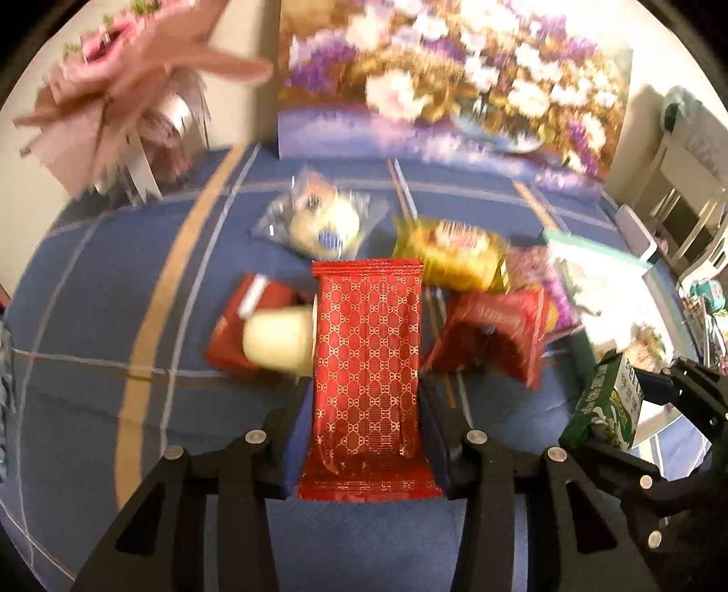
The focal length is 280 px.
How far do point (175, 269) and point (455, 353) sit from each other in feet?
0.793

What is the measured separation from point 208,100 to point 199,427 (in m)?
0.445

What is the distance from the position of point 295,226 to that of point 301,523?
20.6 centimetres

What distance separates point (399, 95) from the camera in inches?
10.92

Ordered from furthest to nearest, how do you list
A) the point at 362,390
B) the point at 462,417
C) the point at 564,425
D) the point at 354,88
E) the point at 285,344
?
1. the point at 354,88
2. the point at 564,425
3. the point at 285,344
4. the point at 362,390
5. the point at 462,417

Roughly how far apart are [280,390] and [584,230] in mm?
464

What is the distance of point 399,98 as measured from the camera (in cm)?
28.0

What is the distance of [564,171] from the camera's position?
34.6 cm

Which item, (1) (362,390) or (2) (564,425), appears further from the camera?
(2) (564,425)

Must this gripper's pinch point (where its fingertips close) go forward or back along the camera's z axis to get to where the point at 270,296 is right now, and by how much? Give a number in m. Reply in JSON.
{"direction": "forward", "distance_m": 0.044}

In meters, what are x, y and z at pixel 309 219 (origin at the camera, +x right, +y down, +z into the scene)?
(-0.041, -0.071, 0.201)

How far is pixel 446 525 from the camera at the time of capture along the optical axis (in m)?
0.124

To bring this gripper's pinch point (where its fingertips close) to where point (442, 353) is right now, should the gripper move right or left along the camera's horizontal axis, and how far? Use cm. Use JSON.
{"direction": "right", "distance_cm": 5.1}

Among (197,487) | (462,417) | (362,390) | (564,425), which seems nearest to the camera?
(197,487)

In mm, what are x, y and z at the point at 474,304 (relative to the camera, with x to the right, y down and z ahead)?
(67, -5, 159)

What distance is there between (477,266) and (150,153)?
13.72 inches

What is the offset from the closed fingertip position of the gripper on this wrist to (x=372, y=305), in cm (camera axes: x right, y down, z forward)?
(0.5, -3.8, 0.1)

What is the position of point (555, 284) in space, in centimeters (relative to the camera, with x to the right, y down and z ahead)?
(15.0, -2.2, 18.0)

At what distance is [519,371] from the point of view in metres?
0.135

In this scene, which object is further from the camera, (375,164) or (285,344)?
(375,164)

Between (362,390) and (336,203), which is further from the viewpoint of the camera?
(336,203)

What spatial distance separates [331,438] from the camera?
0.108 meters

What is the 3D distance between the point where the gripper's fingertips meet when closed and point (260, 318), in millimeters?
65

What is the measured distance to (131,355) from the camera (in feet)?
0.529

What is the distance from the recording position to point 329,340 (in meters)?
0.123

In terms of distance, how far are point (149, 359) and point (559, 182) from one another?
60.5 cm

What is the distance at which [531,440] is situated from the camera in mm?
156
